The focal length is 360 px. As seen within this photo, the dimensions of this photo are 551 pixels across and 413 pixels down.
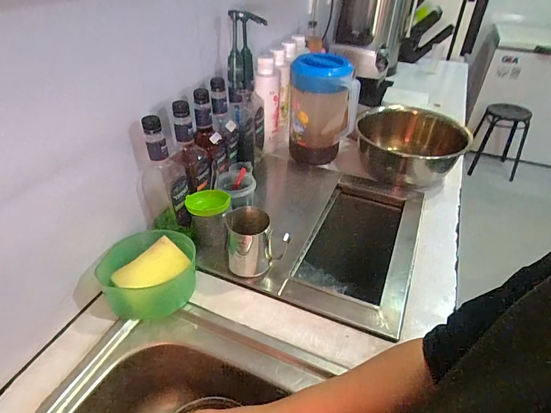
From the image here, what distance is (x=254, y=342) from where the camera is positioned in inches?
22.43

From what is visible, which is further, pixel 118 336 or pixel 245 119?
pixel 245 119

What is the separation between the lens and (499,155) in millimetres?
2495

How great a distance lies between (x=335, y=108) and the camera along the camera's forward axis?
0.871 m

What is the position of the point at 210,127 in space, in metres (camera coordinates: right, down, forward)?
(-0.134, -0.162, 0.730)

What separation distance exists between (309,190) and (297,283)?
12.96 inches

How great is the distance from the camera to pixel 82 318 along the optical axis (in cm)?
59.9

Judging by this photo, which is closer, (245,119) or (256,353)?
(256,353)

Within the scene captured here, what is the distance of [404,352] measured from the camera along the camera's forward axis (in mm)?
455

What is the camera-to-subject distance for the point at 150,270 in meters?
0.629

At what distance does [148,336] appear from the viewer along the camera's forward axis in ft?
1.887

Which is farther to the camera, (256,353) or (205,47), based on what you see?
(205,47)

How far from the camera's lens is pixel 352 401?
0.450 m

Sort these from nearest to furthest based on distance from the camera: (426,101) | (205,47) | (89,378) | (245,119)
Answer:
(89,378) → (205,47) → (245,119) → (426,101)

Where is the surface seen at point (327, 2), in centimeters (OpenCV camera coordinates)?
(17.0, -66.6, 116.4)

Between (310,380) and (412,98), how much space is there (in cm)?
129.2

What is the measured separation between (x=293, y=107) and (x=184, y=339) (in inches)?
22.97

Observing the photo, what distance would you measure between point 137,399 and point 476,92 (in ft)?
8.542

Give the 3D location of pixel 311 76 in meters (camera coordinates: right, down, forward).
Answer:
(0.082, -0.302, 0.826)

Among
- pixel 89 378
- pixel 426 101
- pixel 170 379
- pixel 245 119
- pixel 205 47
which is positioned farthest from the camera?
pixel 426 101

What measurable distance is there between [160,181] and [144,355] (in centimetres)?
31.0

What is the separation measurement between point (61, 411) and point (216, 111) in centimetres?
57.4

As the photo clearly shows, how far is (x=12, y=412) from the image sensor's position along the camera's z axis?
0.482 meters
